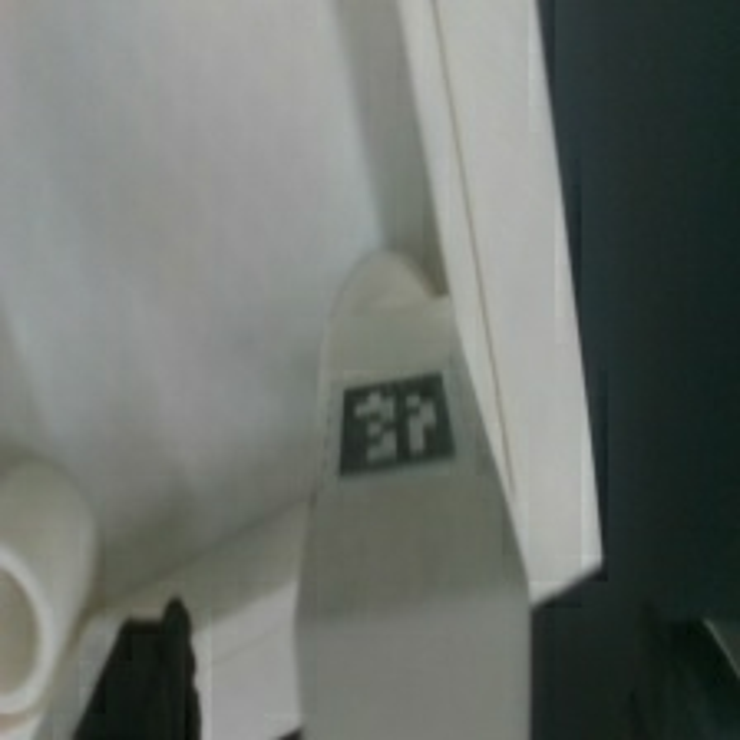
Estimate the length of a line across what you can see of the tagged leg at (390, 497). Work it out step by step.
Physical span ~ 2.9 cm
Edge pixels: (315, 497), (503, 497)
Span in pixels = 503 - 315 = 188 px
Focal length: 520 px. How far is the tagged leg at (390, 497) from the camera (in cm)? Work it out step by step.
Depth = focal length * physical span / span in pixels = 520 * 2.9 / 188 = 8.0 cm
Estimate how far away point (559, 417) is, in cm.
13.4
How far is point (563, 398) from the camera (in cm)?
13.3
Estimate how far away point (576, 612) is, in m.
0.18
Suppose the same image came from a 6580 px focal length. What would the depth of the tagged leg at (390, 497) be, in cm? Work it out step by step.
Depth = focal length * physical span / span in pixels = 6580 * 2.9 / 188 = 101.5 cm
